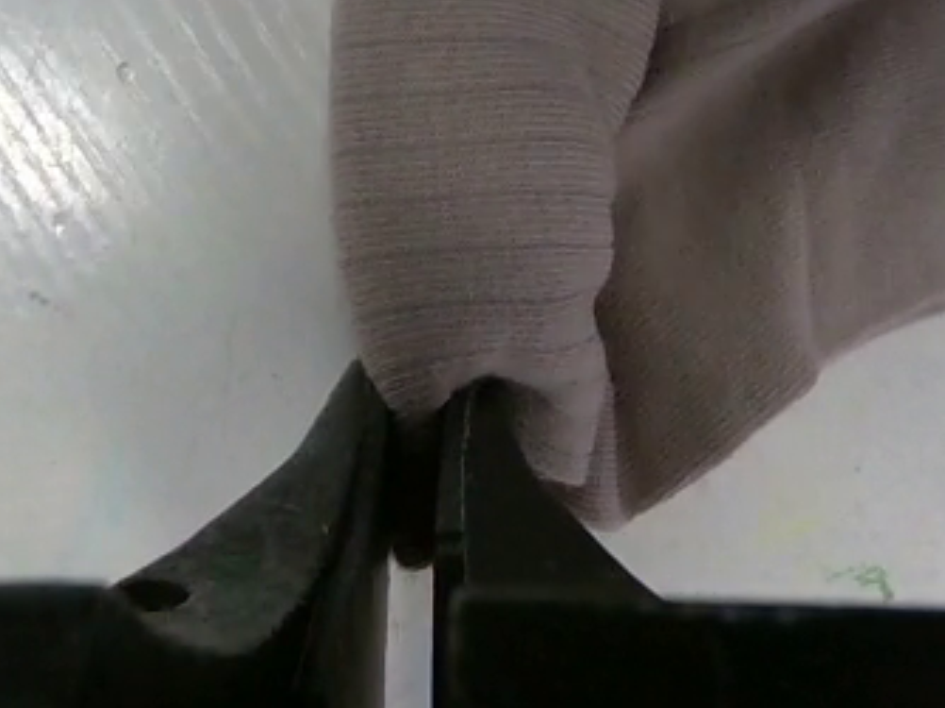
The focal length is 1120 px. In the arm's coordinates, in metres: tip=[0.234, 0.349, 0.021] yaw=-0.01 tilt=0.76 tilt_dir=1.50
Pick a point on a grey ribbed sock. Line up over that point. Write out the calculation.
Grey ribbed sock: at (708, 106)
Where the gripper would land: (423, 374)
Gap right in the image: about 0.040 m
Gap up in the image: about 0.038 m
Image right, in the arm's axes = (cos(yaw), sin(yaw)) = (cos(-0.01), sin(-0.01)) = (1.000, -0.010)
Image up, in the arm's axes = (-sin(yaw), cos(yaw)) = (0.010, 1.000)
Move = gap right * image right + gap up * image up = 0.040 * (1.000, -0.010) + 0.038 * (0.010, 1.000) = (0.040, 0.038) m
New position = tip + move = (0.234, 0.349) + (0.040, 0.038) = (0.274, 0.387) m
Distance to move = sqrt(0.040^2 + 0.038^2) = 0.055 m
Lined up before the move (within 0.02 m)? 0.055 >= 0.02, so no
